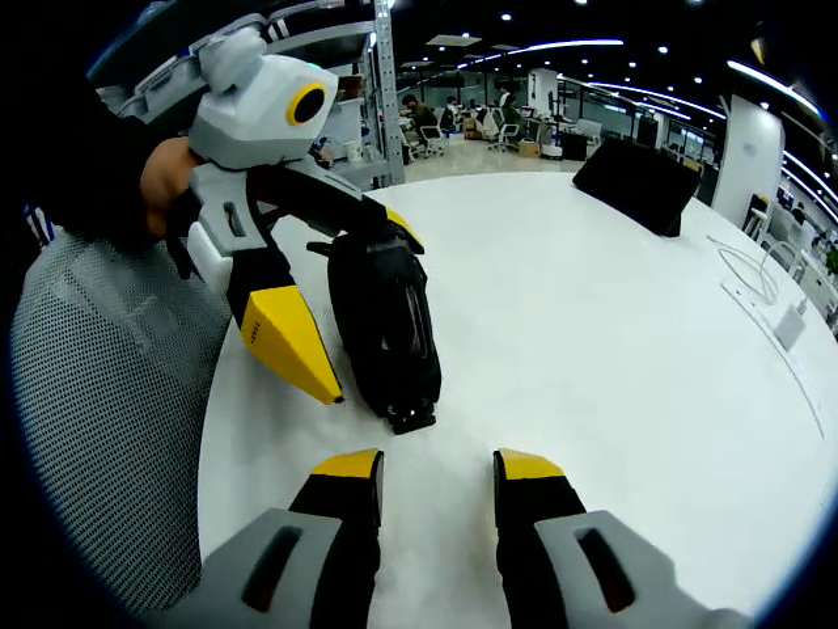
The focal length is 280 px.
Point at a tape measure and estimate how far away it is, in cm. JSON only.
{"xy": [386, 321], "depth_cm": 12.1}
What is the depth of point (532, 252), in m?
0.27
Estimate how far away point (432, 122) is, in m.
3.58
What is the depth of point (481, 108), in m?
4.23
